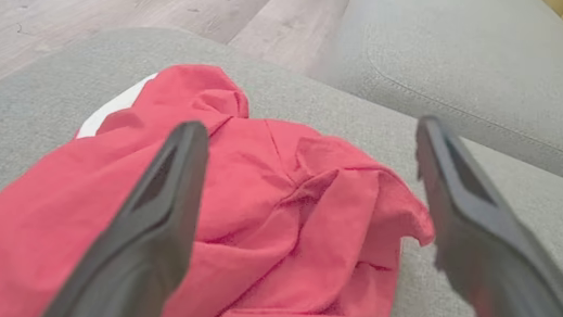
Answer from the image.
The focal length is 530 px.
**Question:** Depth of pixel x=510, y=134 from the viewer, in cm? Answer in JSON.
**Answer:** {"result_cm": 65.6}

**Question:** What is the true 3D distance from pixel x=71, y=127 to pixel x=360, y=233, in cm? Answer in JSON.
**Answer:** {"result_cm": 19.7}

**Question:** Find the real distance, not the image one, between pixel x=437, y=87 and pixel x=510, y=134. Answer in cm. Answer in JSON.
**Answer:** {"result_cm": 10.7}

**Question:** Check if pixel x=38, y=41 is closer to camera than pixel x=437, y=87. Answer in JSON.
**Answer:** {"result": false}

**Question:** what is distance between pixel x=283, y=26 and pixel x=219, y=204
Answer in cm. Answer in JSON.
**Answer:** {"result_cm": 142.9}

